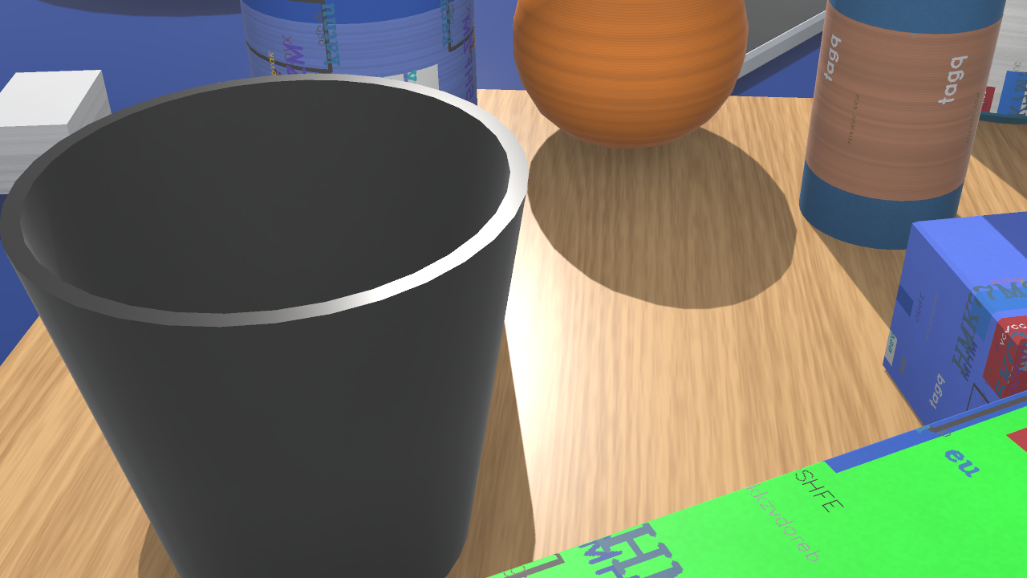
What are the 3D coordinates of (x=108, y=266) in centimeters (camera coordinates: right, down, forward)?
(-7.1, -0.4, 20.1)

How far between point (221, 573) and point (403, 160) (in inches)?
3.19

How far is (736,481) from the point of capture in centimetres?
23.2

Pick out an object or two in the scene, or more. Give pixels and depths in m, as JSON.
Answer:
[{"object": "block", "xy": [45, 115], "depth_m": 0.335}]

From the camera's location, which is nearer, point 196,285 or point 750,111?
point 196,285

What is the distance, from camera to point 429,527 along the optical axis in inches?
7.69

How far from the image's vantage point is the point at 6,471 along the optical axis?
0.238 m

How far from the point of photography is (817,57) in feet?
1.369

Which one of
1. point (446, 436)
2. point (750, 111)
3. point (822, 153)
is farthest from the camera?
point (750, 111)

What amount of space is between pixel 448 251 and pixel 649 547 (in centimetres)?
9.9

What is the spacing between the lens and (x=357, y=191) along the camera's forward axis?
0.727ft

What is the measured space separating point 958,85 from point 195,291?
188mm

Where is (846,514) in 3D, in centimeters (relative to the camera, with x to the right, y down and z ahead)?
(3.8, 2.6, 13.1)

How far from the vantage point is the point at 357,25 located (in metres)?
0.297

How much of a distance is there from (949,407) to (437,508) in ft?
0.360

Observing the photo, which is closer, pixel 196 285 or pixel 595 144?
pixel 196 285

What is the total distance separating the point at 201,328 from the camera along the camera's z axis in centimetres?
14.8

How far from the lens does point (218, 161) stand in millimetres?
215
